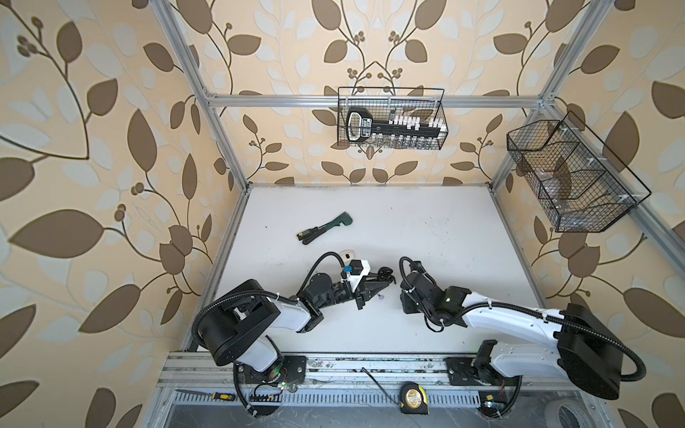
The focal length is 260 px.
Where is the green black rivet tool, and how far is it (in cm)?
(345, 219), 108.6 cm
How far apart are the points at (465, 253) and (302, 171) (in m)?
0.773
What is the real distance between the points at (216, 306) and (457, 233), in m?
0.901
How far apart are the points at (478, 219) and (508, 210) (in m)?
0.192
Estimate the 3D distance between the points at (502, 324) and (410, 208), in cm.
68.4
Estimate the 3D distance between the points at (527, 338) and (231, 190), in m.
1.152
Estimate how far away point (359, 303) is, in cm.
69.0
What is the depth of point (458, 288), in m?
0.621
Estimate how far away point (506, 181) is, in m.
1.195
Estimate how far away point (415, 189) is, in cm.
122.2
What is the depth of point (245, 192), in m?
1.238
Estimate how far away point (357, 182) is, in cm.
125.6
